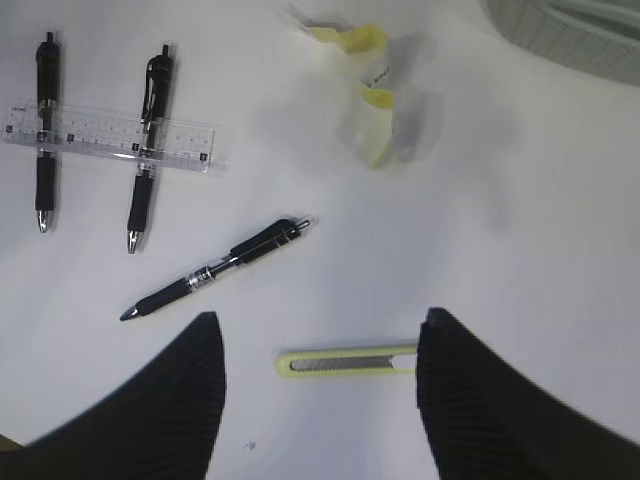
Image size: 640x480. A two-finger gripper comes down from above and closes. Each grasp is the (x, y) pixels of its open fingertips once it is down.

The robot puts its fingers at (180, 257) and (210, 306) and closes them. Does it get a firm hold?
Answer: Yes

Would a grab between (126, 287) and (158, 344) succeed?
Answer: No

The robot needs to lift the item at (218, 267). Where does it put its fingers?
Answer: [[203, 250], [225, 293]]

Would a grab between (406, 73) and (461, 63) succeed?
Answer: No

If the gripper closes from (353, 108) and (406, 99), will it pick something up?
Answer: Yes

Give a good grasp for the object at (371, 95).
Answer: [[354, 88], [403, 114]]

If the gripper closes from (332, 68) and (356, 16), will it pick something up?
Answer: Yes

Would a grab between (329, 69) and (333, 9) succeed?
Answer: Yes

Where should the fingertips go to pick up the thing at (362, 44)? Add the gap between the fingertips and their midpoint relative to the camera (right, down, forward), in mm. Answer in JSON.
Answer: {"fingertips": [[336, 62], [352, 23]], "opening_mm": 27, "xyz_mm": [15, -116, 322]}

